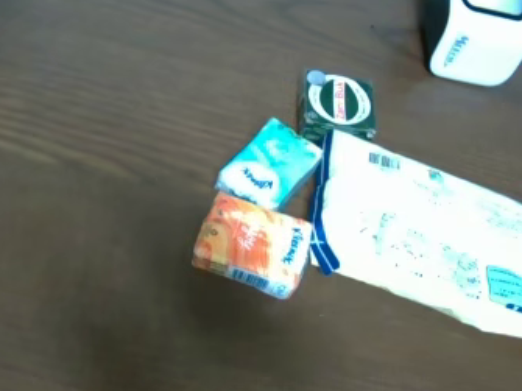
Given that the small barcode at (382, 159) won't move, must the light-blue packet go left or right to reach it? Right.
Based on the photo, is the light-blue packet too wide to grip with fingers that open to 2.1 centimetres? Yes.
